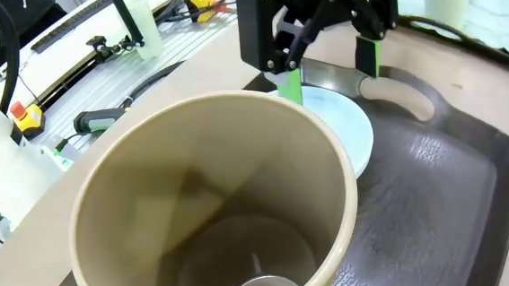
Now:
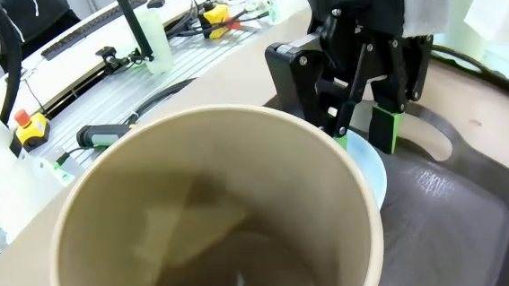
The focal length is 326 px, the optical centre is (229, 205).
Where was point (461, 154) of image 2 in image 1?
[444, 114]
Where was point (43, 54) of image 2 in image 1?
[33, 48]
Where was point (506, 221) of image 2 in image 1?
[491, 174]
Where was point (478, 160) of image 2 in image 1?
[459, 119]
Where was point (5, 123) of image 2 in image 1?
[5, 113]
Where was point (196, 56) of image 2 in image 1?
[185, 39]
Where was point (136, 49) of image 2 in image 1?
[127, 36]
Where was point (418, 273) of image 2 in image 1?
[409, 221]
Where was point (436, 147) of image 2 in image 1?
[420, 108]
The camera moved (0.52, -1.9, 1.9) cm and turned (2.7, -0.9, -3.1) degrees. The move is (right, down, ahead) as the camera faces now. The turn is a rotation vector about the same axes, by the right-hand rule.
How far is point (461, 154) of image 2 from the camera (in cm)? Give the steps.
In image 1: (444, 114)
Lens distortion: too large to triangulate
Estimated depth ≈ 24.3 cm
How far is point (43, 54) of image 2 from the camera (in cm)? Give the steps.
In image 1: (33, 48)
Lens distortion: too large to triangulate
Estimated depth ≈ 99.5 cm
